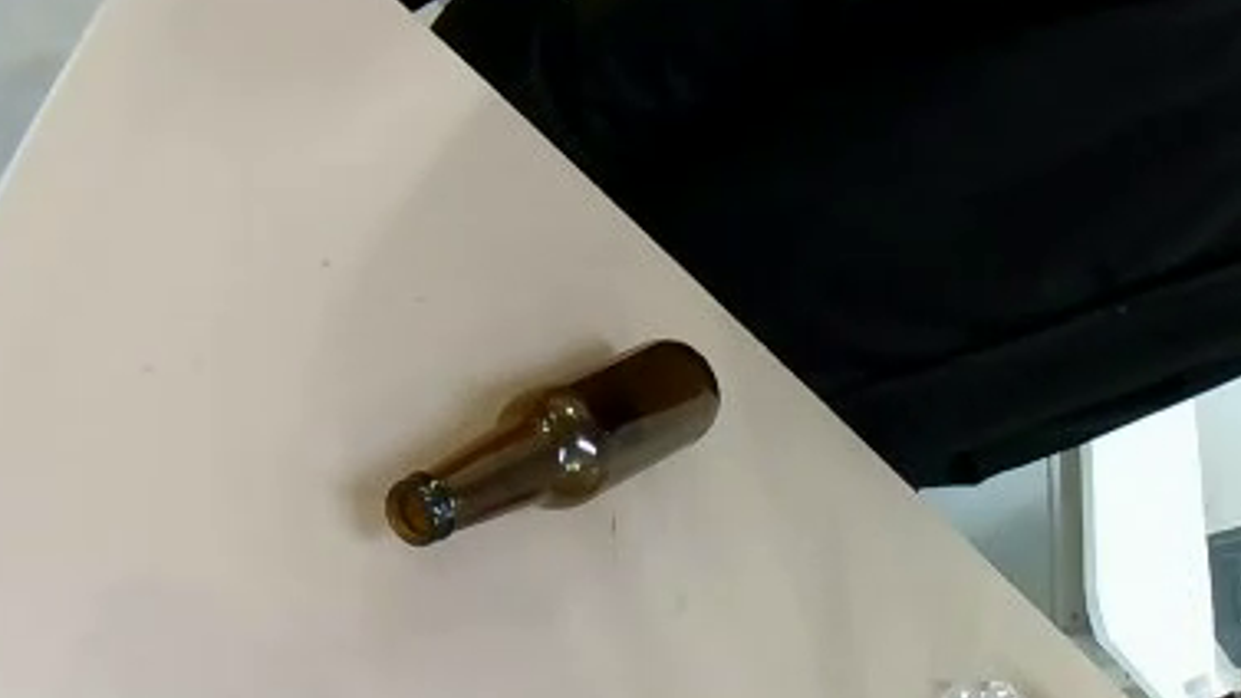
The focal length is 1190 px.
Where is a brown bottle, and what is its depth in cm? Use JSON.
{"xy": [567, 442], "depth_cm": 48.6}
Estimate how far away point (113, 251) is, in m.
0.366
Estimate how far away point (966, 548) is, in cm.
93.6
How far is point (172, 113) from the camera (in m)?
0.394
